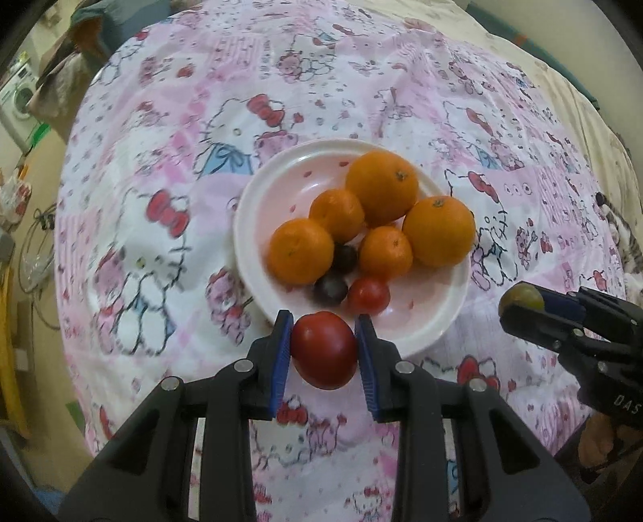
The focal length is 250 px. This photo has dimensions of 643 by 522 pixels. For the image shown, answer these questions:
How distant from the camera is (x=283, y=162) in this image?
20.1 cm

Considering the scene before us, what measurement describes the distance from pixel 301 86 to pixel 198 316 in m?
0.29

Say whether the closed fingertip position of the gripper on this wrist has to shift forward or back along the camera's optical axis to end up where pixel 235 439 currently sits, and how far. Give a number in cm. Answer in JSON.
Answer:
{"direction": "back", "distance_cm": 8.3}

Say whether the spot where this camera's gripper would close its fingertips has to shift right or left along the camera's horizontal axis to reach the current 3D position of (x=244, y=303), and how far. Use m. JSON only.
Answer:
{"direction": "left", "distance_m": 0.055}

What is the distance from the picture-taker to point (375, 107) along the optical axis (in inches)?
9.82

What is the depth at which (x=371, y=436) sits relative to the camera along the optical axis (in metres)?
0.15

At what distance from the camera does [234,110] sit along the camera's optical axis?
0.754 feet

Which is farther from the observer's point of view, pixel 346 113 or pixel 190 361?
pixel 346 113

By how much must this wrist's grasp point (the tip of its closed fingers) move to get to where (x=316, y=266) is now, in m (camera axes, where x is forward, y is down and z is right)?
(0.032, -0.029, -0.004)

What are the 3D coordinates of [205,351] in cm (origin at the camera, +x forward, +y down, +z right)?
(14.9, 6.6, -8.1)

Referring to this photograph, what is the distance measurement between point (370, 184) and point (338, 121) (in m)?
0.11

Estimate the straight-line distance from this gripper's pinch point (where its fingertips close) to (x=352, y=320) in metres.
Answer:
0.05

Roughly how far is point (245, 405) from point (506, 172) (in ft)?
1.26

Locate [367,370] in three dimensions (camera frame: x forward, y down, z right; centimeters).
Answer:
(8.3, 4.1, 1.6)

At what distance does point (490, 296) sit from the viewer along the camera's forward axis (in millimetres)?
192

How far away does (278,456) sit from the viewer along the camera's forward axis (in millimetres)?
132

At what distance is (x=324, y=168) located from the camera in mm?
222

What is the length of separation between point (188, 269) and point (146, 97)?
0.25 meters

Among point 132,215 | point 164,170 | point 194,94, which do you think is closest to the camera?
point 132,215

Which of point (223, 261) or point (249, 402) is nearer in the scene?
point (249, 402)

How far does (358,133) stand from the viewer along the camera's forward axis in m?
0.23

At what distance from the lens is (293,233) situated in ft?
0.52

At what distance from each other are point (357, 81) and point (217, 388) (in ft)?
1.16

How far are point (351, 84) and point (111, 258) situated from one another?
331 mm

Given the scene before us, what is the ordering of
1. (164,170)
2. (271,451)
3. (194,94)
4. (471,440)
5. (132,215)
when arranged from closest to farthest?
(471,440) < (271,451) < (132,215) < (164,170) < (194,94)

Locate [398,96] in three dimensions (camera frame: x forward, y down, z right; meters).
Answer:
(0.277, -0.222, 0.103)
